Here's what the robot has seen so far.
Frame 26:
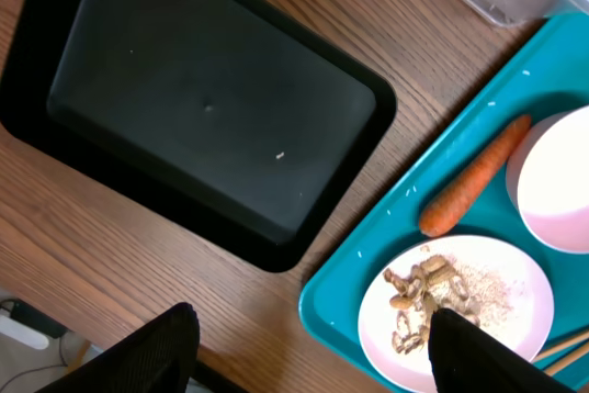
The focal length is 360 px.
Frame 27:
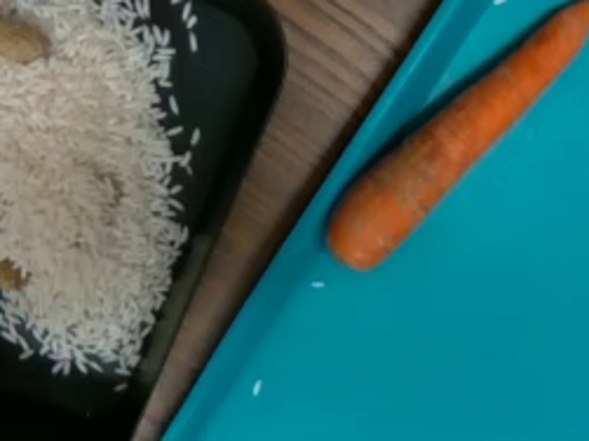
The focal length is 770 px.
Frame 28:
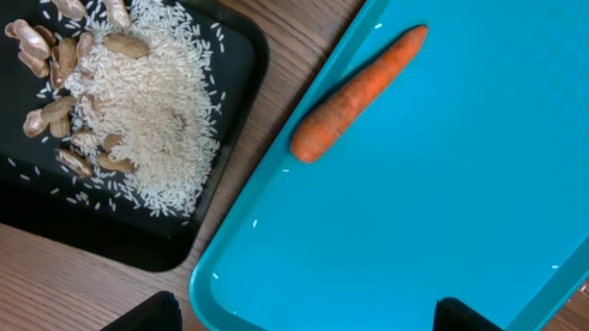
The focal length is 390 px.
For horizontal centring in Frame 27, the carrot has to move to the left.
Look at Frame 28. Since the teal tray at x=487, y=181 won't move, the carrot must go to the right in the image to meet it.
